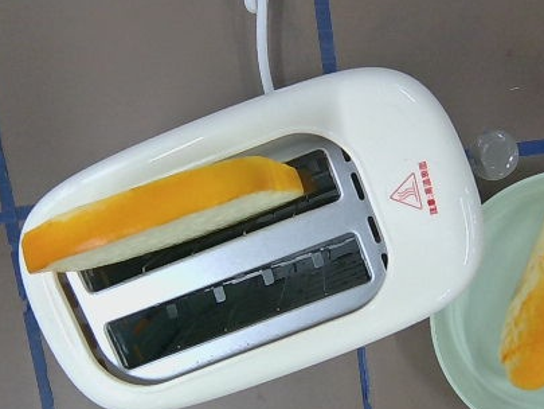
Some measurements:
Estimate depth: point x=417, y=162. 0.281 meters
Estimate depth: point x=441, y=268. 0.286 meters
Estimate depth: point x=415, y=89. 0.283 meters
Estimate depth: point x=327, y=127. 0.283 meters
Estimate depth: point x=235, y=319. 0.324 meters
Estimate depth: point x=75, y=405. 0.491 meters
